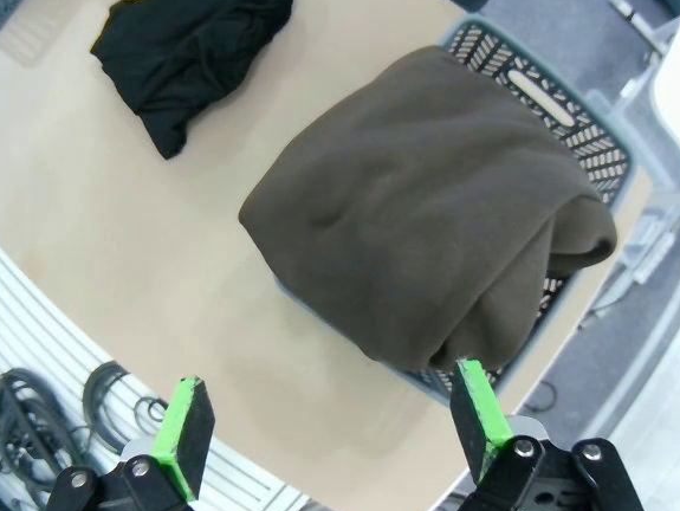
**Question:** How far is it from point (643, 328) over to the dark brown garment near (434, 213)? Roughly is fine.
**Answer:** About 162 centimetres.

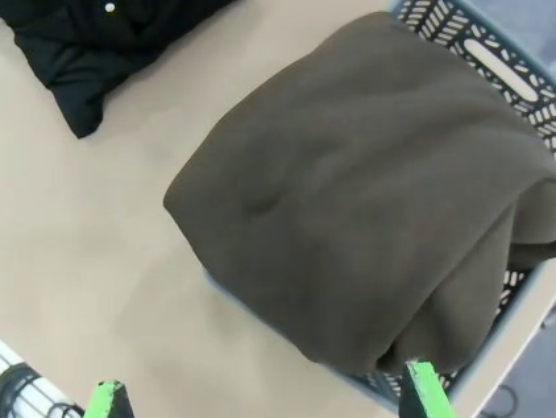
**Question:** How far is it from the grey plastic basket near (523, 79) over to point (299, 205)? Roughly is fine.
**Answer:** About 26 centimetres.

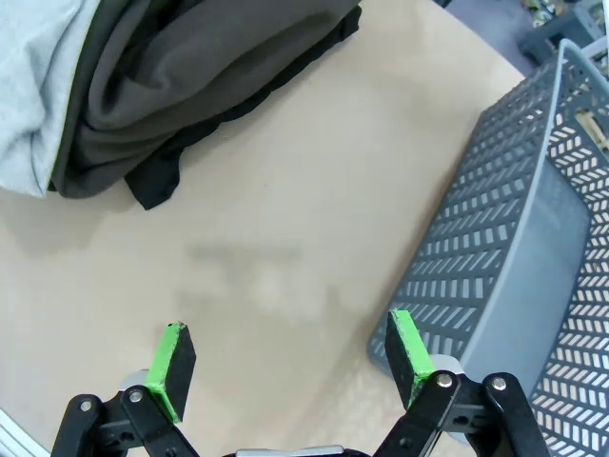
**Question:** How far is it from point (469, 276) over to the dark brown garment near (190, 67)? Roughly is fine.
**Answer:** About 18 centimetres.

